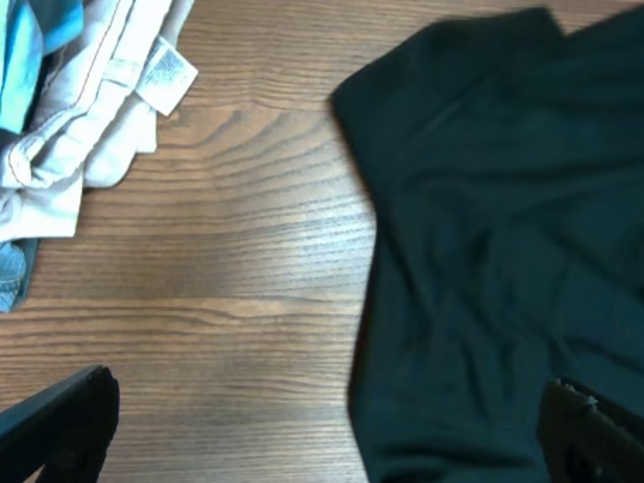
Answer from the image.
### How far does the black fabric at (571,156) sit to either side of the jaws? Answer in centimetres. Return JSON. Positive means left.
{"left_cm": -16.9}

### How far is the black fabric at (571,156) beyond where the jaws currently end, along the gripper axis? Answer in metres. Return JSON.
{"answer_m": 0.242}

